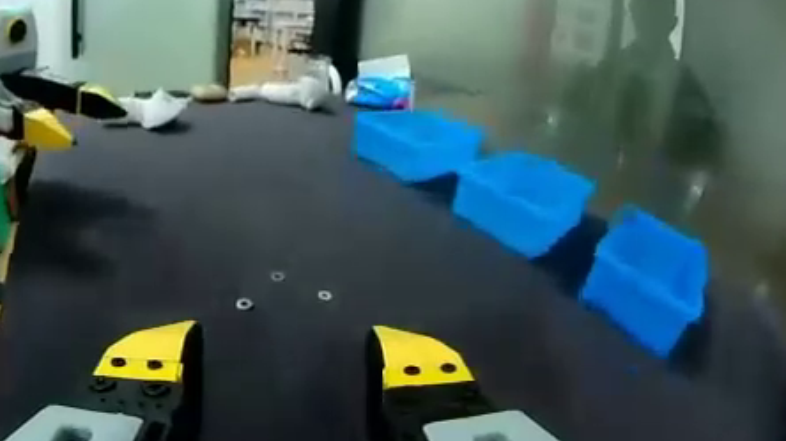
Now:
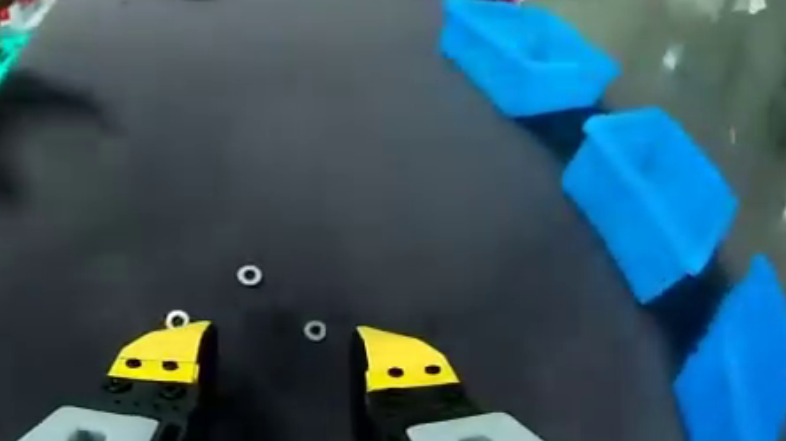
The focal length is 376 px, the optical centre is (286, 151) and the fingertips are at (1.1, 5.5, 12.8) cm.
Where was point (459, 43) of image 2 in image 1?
[364, 141]
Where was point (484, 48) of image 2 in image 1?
[383, 142]
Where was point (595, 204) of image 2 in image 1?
[479, 214]
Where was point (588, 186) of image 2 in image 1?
[470, 206]
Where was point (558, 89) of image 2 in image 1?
[442, 157]
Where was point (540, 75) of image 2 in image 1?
[427, 150]
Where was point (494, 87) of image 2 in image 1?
[395, 166]
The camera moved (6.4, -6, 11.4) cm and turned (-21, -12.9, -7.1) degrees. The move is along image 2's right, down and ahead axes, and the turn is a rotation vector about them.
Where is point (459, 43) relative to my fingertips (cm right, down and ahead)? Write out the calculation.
Match in image 1: (364, 141)
Lens distortion: too large to triangulate
Depth by eye: about 29.3 cm
Right of the camera: about 15.0 cm
Down from the camera: about -9.4 cm
From the fingertips = (right, down, depth) - fingertips = (15.0, -9.4, 29.3) - (1.1, 5.5, 12.8) = (13.9, -14.9, 16.5) cm
Between the fingers? no
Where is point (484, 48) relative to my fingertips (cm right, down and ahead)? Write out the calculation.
Match in image 1: (383, 142)
Lens distortion: too large to triangulate
Depth by eye: about 26.4 cm
Right of the camera: about 15.9 cm
Down from the camera: about -8.3 cm
From the fingertips = (right, down, depth) - fingertips = (15.9, -8.3, 26.4) - (1.1, 5.5, 12.8) = (14.8, -13.8, 13.6) cm
Between the fingers? no
